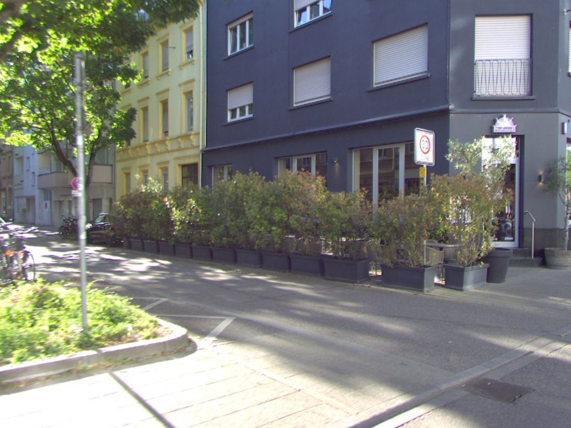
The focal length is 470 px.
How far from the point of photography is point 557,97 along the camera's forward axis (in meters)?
12.5

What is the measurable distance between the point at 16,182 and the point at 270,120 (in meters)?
39.9

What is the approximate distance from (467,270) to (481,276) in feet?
1.88

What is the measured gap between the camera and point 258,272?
11.4m

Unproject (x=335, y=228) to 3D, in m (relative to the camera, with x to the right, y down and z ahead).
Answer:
(1.12, 0.32, 10.58)

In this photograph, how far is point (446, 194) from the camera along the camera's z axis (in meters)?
9.35

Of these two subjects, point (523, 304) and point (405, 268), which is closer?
point (523, 304)

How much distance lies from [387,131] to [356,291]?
679cm

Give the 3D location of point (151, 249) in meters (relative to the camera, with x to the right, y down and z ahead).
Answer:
(-4.89, 1.25, 17.12)

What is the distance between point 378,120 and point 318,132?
8.09 feet

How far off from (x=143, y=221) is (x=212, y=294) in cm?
880

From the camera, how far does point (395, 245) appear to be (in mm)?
9077

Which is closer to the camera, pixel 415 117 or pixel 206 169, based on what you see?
pixel 415 117

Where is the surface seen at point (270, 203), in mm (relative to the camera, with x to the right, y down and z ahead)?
(-355, -251, 11115)

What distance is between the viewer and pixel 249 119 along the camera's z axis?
19.1m

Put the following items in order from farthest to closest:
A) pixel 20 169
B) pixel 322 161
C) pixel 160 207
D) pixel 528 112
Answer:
pixel 20 169, pixel 322 161, pixel 160 207, pixel 528 112

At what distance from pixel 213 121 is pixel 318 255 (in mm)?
12064

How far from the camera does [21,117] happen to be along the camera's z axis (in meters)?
24.2

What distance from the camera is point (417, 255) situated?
9.17 metres

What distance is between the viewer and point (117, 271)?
464 inches

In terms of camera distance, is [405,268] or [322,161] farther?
[322,161]

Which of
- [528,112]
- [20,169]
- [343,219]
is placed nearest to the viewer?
[343,219]

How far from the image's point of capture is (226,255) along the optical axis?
13.6m
